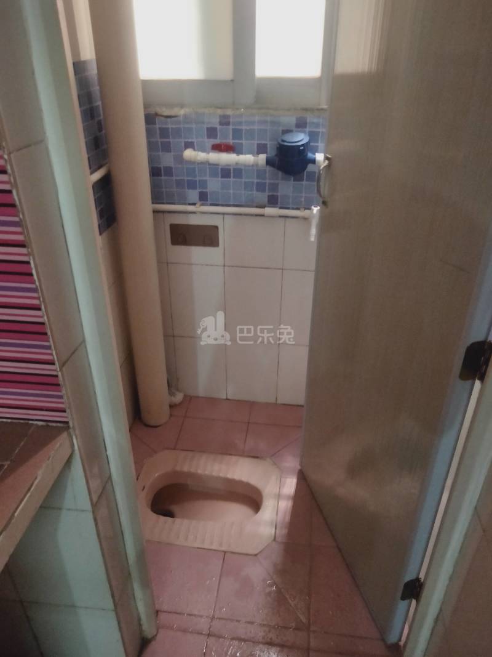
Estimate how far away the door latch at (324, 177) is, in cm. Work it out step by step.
Edges: (325, 154), (320, 204)
True size: about 11.7 cm
Size in the image = sqrt((325 - 320)^2 + (204 - 154)^2) = 50 px
Focal length: about 470 px
Distance from the camera = focal length * true size / size in the image = 470 * 11.7 / 50 = 110.0 cm
